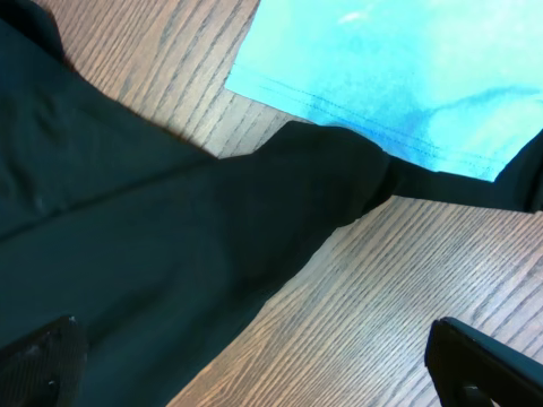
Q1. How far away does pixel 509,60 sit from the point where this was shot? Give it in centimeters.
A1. 21.6 centimeters from the camera.

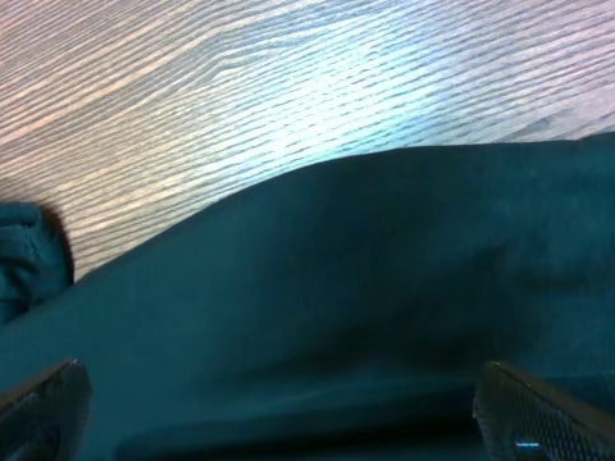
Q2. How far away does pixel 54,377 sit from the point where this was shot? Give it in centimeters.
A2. 7.9 centimeters from the camera.

